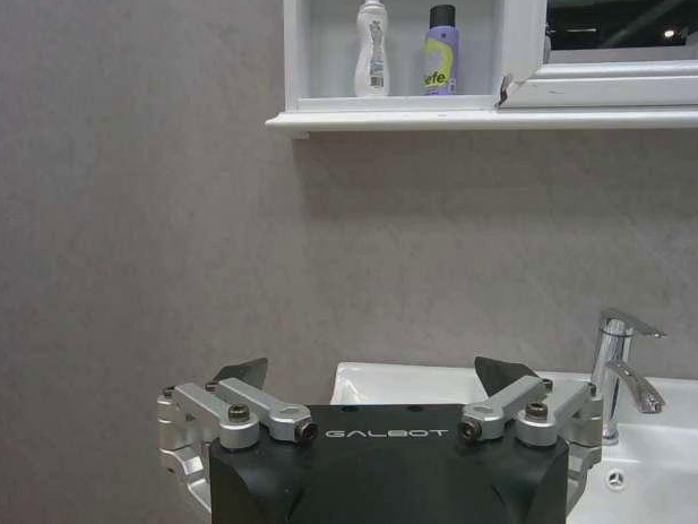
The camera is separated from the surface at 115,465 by 854 millimetres.
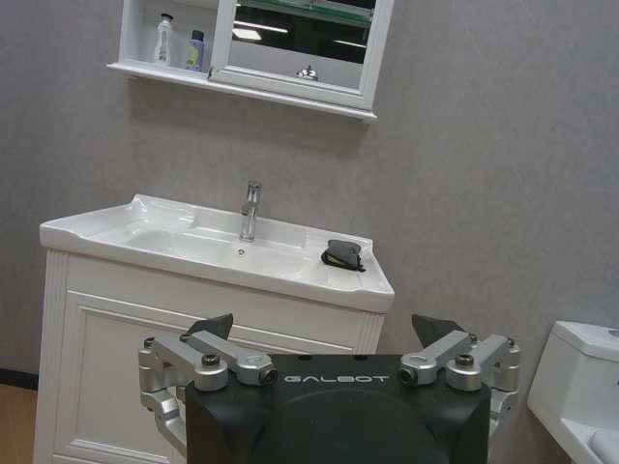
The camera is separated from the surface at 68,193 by 1277 millimetres.
